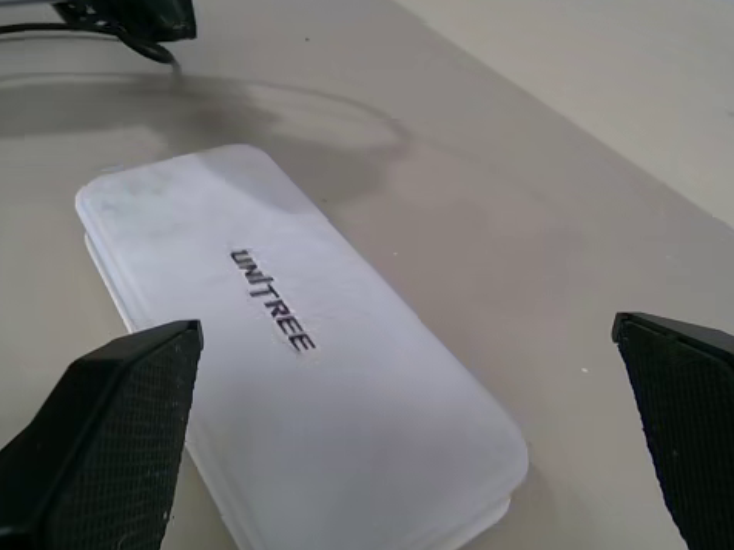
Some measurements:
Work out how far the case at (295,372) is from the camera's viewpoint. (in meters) ~0.183 m.
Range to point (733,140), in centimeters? ~37.5 cm.
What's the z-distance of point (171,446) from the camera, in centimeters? ~8.5 cm.
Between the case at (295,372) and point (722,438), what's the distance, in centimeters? ~12.8 cm.
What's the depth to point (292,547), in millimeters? ~145 mm.
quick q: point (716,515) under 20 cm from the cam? Yep.
